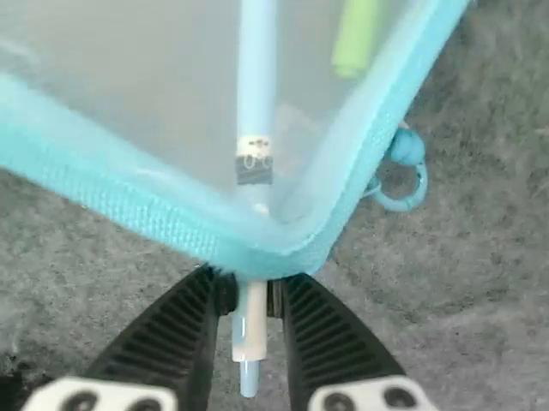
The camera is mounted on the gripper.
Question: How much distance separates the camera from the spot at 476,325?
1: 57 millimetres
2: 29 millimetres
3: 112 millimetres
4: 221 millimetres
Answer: 4

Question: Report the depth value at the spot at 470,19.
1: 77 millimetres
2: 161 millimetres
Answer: 2

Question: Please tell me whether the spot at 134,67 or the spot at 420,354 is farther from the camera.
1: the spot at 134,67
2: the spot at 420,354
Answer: 2

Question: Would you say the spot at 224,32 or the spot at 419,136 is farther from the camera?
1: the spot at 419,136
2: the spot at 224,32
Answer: 1

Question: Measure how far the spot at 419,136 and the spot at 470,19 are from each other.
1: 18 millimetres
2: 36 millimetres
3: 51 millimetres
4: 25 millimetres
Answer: 3

